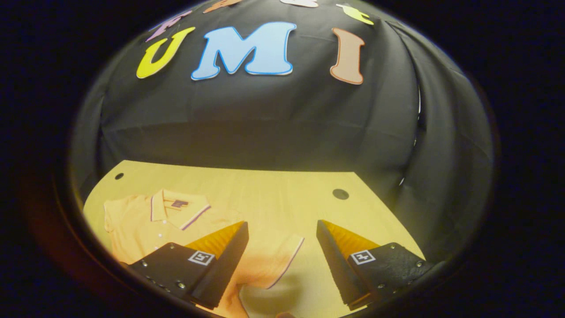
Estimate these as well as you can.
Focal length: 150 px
Distance to the surface at (389, 196) exceeds distance to the surface at (289, 92) by how much? 12.9 centimetres
Camera distance of the surface at (311, 258)? 20.2 centimetres
Based on this photo, what's the distance between the surface at (173, 138) and the surface at (192, 131)? 9.4 centimetres
Find the depth of the surface at (239, 171). 45.6 centimetres
Give the 3D distance separating the surface at (289, 92) and the surface at (239, 171). 33.1 centimetres
What's the camera's distance to the surface at (173, 138)? 39.1 centimetres
I need the actual distance from the surface at (389, 196) to the surface at (368, 160), not the on-screen one. 24.6 centimetres
